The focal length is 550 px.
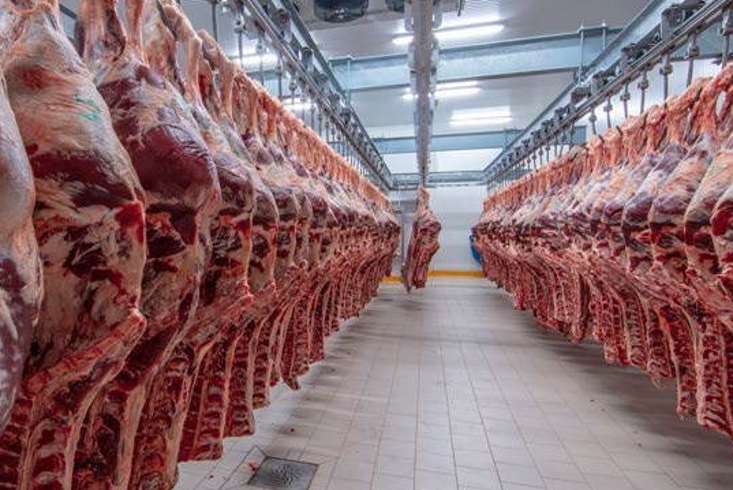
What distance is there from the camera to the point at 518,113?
491 inches

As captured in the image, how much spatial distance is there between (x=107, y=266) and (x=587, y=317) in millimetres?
5177

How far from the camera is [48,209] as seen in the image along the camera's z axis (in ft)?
3.11

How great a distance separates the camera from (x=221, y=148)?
5.48ft

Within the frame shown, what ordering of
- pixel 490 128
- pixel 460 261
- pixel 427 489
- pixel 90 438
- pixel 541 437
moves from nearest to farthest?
pixel 90 438
pixel 427 489
pixel 541 437
pixel 490 128
pixel 460 261

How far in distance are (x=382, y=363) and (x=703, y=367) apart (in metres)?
3.52

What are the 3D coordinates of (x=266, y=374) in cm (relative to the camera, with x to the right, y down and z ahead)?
(-55, 68, 281)

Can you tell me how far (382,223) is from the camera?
7182 millimetres

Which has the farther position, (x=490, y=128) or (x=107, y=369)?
(x=490, y=128)

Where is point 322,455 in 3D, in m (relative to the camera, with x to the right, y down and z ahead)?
(-0.32, 1.35, 3.51)

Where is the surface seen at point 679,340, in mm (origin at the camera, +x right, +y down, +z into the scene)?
(1665, 530, 3399)

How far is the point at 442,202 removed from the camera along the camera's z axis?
18.8 m

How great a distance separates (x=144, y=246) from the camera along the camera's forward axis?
108 centimetres

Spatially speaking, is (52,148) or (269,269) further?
(269,269)

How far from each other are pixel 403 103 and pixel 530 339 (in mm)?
5473

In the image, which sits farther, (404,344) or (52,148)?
(404,344)

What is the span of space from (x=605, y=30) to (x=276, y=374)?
21.2 ft

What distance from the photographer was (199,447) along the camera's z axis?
79.1 inches

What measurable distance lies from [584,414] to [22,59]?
460 centimetres

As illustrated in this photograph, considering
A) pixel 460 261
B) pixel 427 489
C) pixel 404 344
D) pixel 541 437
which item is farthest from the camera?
pixel 460 261

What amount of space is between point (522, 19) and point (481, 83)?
8.06ft

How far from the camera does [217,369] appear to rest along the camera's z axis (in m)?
2.11

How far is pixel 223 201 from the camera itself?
1623mm
